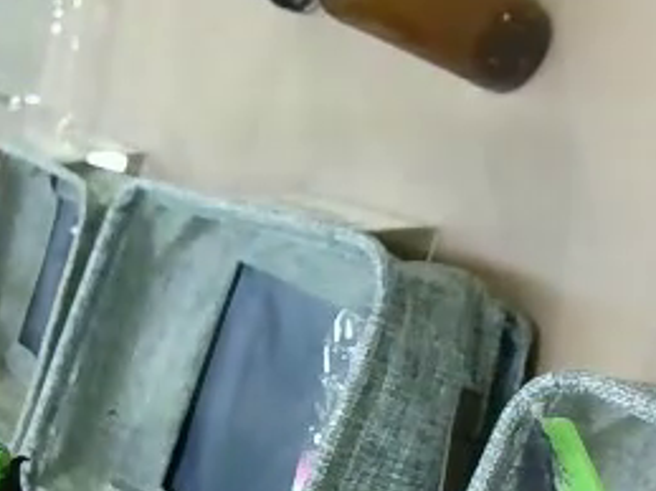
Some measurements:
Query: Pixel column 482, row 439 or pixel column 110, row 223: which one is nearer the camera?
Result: pixel column 482, row 439
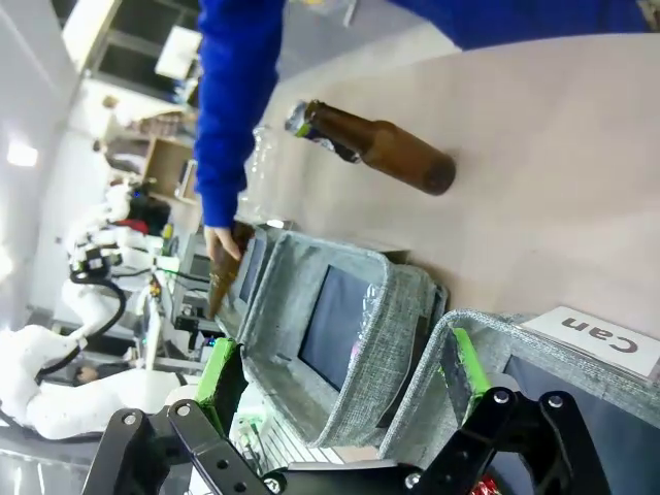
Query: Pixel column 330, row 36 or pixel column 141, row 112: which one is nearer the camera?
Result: pixel column 330, row 36
